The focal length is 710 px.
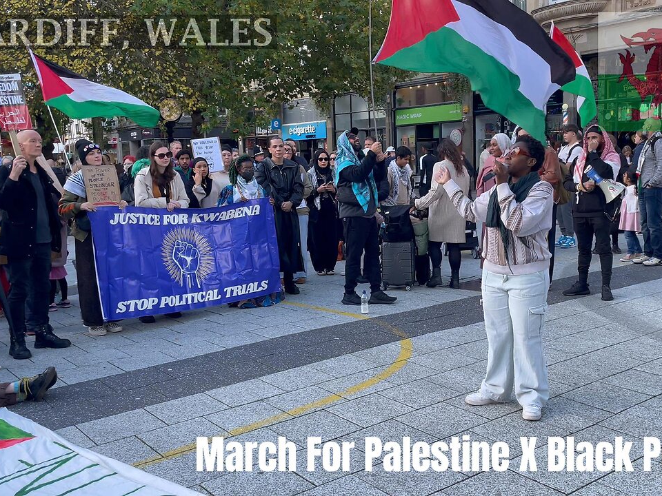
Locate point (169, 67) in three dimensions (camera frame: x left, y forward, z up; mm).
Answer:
(4429, 19647, 4969)

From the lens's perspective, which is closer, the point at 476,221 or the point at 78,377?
the point at 476,221

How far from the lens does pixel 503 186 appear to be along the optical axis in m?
4.54

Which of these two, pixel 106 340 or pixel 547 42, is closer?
pixel 547 42

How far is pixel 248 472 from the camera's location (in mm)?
4032

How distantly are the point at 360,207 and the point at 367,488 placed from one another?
491cm

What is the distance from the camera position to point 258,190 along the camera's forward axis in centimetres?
911

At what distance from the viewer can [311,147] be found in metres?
39.4

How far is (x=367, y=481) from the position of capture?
3.83 metres

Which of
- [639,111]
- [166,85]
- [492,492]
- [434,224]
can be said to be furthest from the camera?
[639,111]

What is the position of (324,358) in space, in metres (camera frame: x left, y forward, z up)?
(0.06, 6.22, -0.97)

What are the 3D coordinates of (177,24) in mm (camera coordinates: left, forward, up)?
(4314, 20157, 6306)

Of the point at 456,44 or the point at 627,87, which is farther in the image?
the point at 627,87

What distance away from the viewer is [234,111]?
69.9 ft

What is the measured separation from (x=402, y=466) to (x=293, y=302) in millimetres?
5067

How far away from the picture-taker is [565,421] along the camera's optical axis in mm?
4513

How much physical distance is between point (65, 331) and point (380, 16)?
18741 mm

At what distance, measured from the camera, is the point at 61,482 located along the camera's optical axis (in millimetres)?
3749

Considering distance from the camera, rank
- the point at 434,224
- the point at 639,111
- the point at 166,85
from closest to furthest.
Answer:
1. the point at 434,224
2. the point at 166,85
3. the point at 639,111

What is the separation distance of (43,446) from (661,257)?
899 cm

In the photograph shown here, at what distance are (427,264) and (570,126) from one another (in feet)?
8.83

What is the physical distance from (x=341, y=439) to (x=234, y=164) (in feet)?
17.7

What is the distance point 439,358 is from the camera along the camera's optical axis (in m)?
6.06
